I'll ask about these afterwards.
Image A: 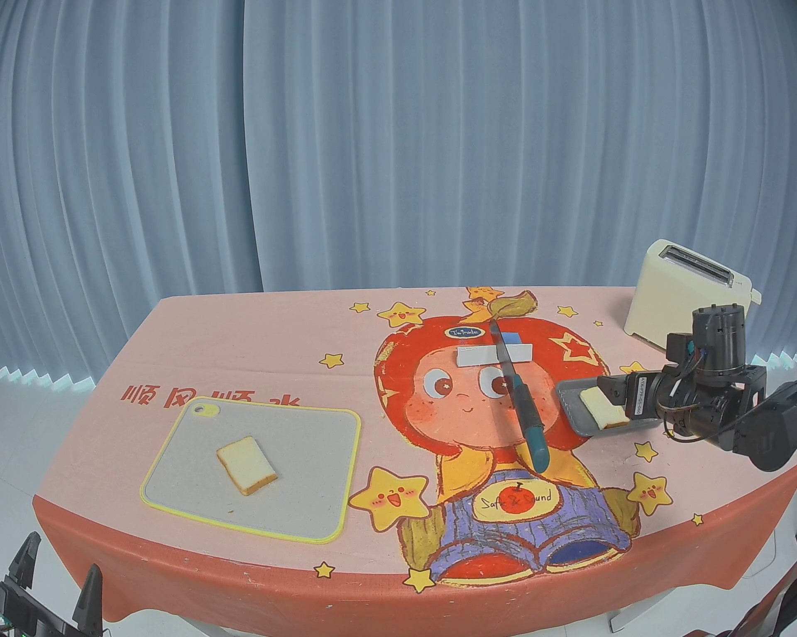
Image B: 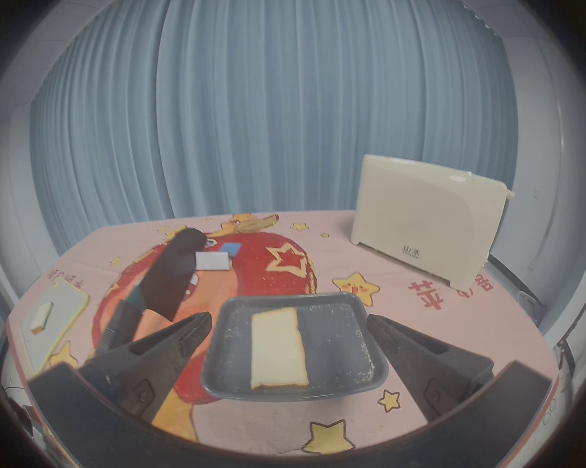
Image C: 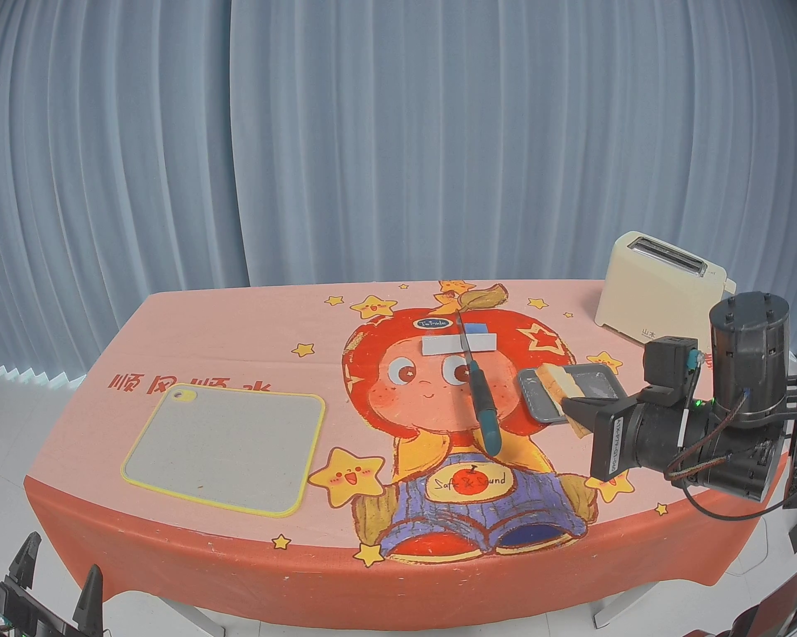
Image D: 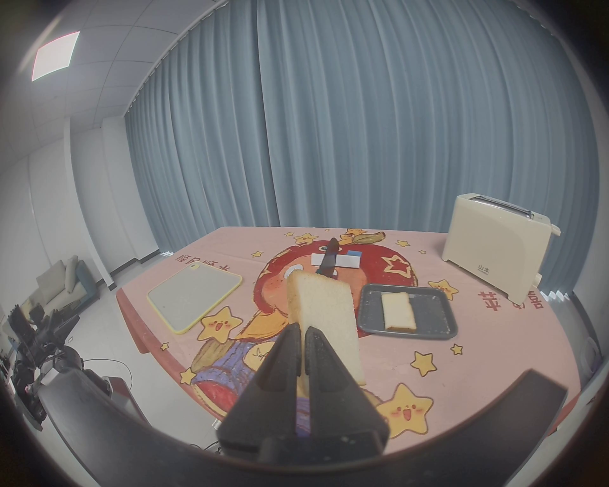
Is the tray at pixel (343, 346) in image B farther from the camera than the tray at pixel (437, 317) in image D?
no

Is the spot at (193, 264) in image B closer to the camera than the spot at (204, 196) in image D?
yes

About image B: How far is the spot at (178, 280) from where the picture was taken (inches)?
7.1

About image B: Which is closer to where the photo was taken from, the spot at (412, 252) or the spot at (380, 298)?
spot at (380, 298)

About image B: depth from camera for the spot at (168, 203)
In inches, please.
35.3

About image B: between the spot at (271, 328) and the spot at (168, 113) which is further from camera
spot at (168, 113)

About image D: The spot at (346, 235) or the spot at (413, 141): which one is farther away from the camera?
spot at (413, 141)

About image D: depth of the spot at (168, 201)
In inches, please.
72.4

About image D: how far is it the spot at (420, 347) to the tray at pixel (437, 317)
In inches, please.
2.5

